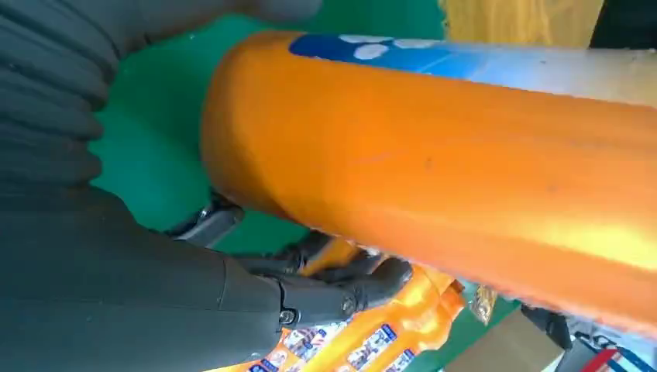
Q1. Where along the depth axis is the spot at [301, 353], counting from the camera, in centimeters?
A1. 28.0 cm

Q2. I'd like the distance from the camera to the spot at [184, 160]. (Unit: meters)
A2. 0.200 m

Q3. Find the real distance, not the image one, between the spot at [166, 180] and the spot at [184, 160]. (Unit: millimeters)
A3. 16 mm

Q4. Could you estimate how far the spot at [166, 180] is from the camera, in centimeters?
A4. 20.1 cm

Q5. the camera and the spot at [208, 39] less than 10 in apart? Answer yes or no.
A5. yes

